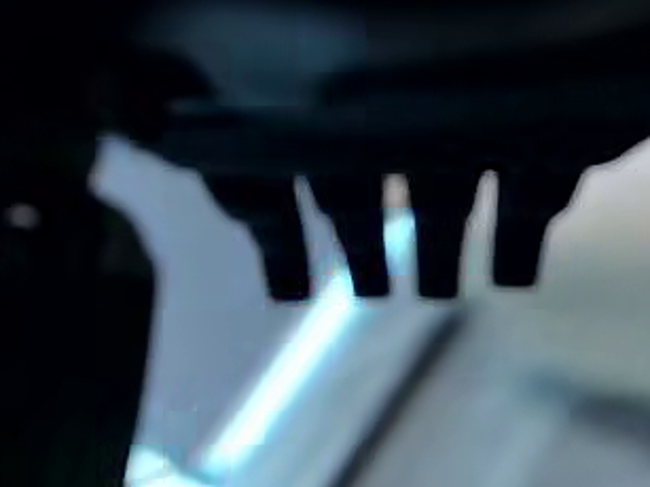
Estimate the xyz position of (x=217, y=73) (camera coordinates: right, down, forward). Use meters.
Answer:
(-0.010, -0.016, 0.065)

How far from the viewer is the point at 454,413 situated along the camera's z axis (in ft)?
3.188

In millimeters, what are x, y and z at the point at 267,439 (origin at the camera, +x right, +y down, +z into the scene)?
(-103, 359, 1174)

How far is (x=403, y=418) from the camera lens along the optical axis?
1.066 m

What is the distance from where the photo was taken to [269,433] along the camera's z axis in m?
1.173

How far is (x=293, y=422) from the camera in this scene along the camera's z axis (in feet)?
3.894

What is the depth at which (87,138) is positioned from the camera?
76 millimetres

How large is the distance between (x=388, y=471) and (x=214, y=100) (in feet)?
3.373

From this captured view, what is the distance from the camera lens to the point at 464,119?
0.228 ft

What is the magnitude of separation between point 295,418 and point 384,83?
1.175 m

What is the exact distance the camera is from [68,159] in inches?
3.12

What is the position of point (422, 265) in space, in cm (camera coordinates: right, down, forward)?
(1.9, 0.4, 12.4)

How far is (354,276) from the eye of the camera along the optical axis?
13.1 centimetres

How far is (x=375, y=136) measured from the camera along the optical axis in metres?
0.073
